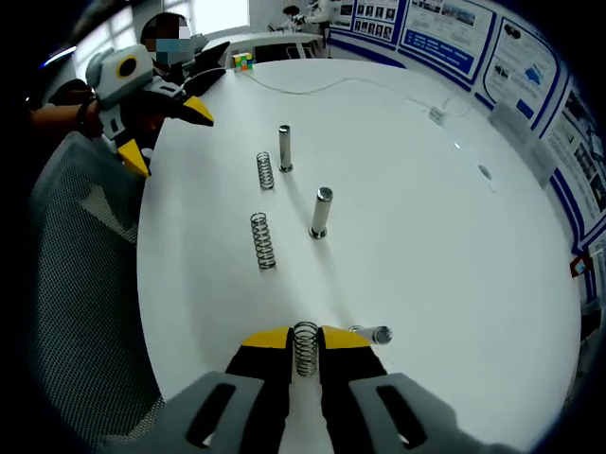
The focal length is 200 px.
Of the spot at (454, 211) and the spot at (271, 247), the one with the larger depth is the spot at (454, 211).
The depth of the spot at (258, 101) is 32.0 cm.
The camera depth at the spot at (194, 310) is 14.8 cm.
